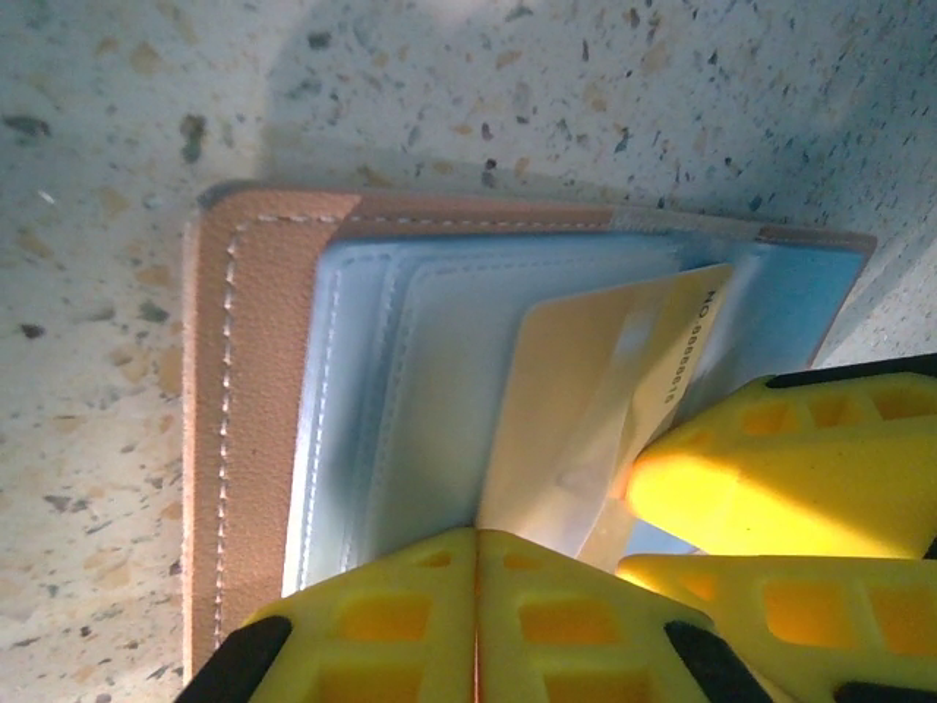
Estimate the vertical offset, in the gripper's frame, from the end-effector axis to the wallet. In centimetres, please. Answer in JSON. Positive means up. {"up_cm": 4.7}
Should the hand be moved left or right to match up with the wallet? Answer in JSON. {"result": "left"}
